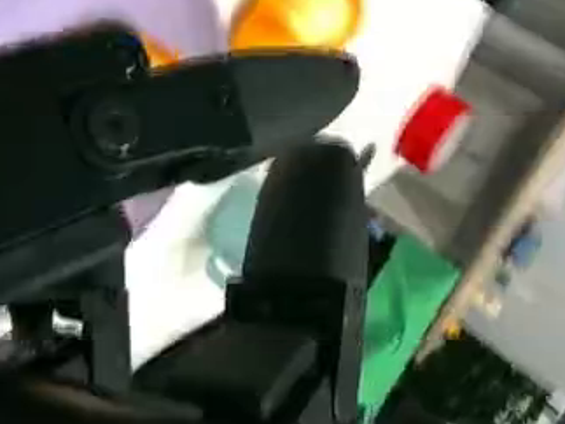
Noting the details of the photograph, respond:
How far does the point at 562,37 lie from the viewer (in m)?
2.239

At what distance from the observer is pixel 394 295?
1.207m

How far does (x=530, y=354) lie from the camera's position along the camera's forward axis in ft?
8.830

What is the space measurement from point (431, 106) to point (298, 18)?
1.409 feet

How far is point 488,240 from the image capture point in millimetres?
2258

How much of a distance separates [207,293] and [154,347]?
69 millimetres

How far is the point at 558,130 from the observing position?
198.1 centimetres

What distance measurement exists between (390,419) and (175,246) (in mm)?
1992

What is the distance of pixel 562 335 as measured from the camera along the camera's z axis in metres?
2.571

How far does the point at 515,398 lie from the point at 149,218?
4.467 meters

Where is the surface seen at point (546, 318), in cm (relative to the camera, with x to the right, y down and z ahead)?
(99.1, 40.1, 258.0)

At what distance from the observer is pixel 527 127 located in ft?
7.139

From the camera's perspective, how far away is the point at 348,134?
2.231 feet

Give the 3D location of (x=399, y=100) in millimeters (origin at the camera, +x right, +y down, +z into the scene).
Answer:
(122, -115, 742)

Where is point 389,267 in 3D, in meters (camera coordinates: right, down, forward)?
(0.189, 0.100, 1.233)

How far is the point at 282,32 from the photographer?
1.330 feet

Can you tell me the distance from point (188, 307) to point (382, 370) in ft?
2.341
